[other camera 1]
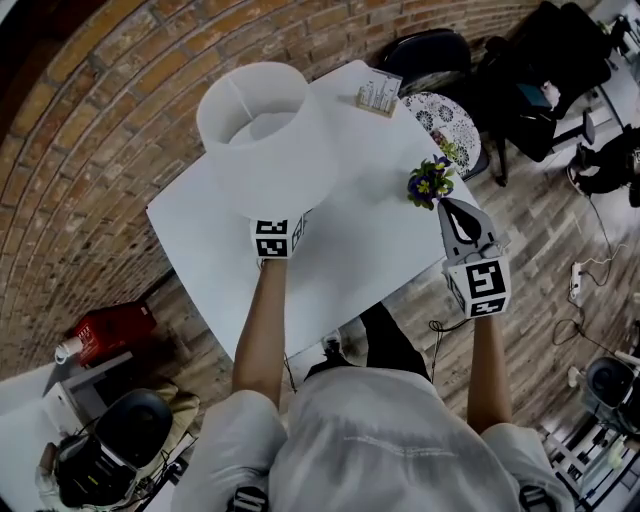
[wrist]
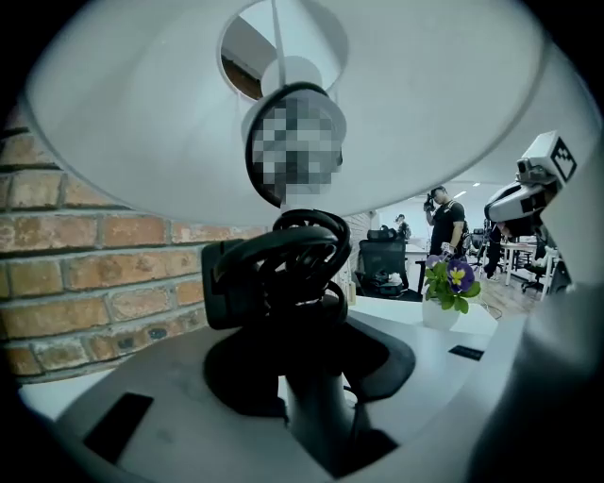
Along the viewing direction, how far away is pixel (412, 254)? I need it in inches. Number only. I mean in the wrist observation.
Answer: 55.7
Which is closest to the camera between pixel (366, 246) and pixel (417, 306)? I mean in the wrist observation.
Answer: pixel (417, 306)
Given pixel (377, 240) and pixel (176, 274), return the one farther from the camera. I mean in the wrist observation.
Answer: pixel (377, 240)
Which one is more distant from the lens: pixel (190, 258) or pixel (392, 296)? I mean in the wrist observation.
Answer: pixel (392, 296)
